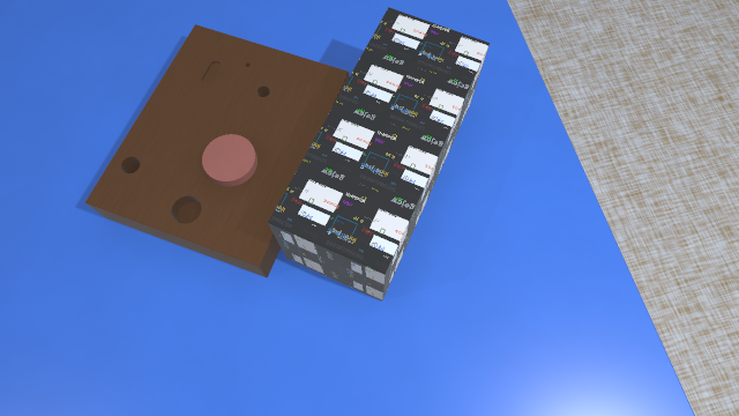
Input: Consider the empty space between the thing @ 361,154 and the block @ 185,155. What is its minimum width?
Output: 9 mm
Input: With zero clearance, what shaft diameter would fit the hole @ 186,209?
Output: 25 mm
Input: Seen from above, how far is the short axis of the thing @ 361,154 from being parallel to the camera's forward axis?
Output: 66°
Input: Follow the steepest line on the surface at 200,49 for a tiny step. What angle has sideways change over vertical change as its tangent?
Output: 90°
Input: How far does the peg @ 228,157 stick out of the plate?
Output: 10 mm
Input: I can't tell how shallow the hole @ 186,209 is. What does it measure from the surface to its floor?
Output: 13 mm
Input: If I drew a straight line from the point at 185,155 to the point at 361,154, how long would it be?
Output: 167 mm
